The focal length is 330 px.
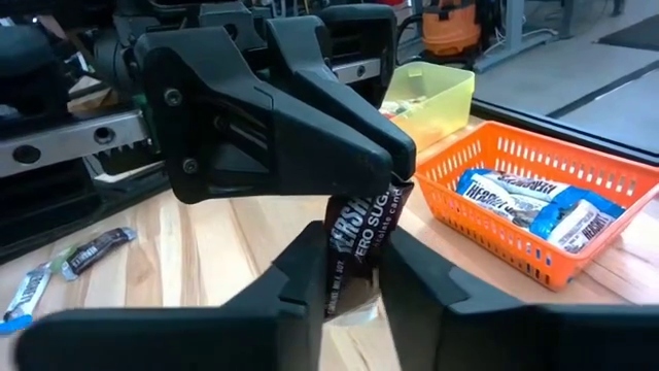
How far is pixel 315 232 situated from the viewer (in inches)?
3.80

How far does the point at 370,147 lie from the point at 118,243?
462mm

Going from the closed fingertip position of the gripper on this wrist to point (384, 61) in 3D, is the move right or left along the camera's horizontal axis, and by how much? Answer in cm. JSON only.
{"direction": "right", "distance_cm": 1.9}

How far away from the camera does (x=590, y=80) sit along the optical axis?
2.03 m

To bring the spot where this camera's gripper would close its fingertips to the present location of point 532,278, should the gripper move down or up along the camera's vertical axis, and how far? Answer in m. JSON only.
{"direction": "down", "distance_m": 0.054}

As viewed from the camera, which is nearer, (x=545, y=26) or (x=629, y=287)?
(x=629, y=287)

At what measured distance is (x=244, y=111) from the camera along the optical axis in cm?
10.0

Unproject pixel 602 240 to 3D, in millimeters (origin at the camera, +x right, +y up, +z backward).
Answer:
(167, -35, -203)

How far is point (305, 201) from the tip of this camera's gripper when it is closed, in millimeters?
305

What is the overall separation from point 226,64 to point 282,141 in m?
0.03

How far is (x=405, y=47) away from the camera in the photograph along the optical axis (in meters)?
3.32

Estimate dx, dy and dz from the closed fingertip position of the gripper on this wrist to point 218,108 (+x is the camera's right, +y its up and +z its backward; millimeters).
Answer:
(-47, 43, -1)

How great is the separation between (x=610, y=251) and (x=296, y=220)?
28.8cm

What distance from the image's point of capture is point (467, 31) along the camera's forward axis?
2767 millimetres

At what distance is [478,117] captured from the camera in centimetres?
46.0

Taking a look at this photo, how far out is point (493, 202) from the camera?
28.3 centimetres

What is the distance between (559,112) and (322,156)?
220.2 centimetres

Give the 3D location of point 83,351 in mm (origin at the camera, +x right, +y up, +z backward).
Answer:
(-27, -18, -37)

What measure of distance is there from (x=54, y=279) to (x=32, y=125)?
430 mm

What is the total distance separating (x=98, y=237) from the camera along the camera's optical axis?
17.26 inches

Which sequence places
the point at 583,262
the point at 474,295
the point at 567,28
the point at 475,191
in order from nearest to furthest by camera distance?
the point at 474,295 < the point at 583,262 < the point at 475,191 < the point at 567,28

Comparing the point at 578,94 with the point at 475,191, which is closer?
the point at 475,191

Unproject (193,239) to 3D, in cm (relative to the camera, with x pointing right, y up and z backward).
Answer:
(-16.6, -6.8, -40.9)

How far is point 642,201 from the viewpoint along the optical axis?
0.22m

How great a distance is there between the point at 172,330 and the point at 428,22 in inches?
129.20

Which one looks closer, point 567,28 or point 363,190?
point 363,190

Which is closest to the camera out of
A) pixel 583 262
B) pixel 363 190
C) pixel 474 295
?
pixel 474 295
